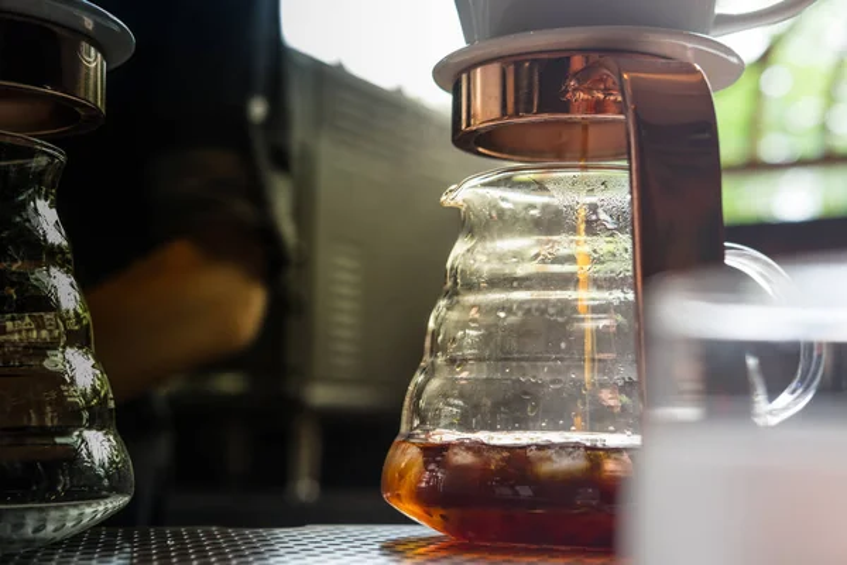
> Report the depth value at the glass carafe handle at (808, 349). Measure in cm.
45.0 cm or so.
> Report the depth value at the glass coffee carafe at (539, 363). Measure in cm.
50.3 cm or so.
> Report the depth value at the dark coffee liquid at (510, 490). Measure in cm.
47.0 cm or so.
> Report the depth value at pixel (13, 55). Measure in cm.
47.2 cm or so.
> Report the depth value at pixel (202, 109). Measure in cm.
58.8 cm or so.
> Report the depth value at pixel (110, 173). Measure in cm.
58.3 cm or so.
